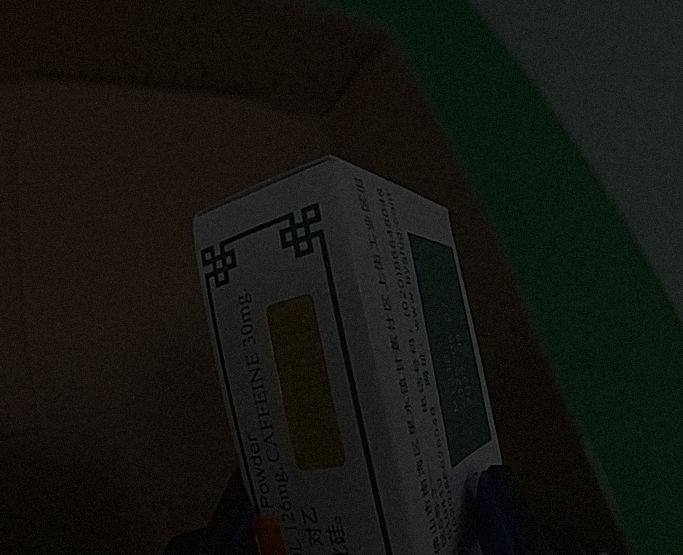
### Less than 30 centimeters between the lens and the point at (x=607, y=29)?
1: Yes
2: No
2: No

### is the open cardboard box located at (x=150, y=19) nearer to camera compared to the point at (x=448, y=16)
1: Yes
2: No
1: Yes

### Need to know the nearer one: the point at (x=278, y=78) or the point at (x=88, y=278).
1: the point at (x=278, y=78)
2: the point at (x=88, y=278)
2: the point at (x=88, y=278)

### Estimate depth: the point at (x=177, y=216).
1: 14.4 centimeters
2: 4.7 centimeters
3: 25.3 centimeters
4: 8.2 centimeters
3: 25.3 centimeters

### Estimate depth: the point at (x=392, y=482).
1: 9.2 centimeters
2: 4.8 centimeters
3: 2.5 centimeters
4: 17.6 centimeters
1: 9.2 centimeters

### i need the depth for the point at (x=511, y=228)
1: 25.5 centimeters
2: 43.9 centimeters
2: 43.9 centimeters

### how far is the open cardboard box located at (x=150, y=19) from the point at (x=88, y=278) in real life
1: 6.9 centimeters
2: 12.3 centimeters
2: 12.3 centimeters

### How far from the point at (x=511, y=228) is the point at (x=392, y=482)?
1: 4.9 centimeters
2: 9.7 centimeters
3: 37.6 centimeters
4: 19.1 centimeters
3: 37.6 centimeters

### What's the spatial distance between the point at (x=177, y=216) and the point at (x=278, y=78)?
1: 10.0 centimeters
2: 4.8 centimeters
1: 10.0 centimeters

